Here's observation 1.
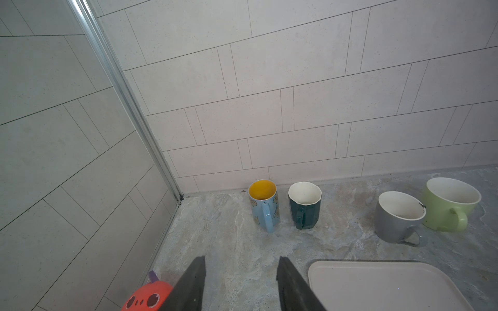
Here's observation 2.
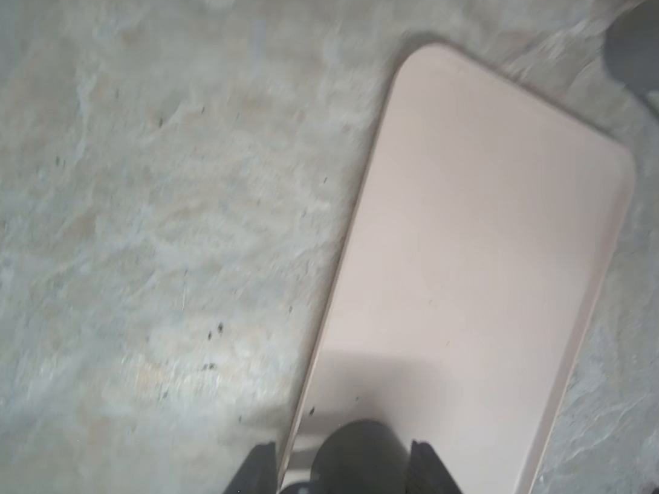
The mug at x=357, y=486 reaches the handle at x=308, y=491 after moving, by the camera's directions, 35 millimetres left, 19 millimetres down and 27 millimetres forward.
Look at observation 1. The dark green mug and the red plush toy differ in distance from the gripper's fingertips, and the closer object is the red plush toy.
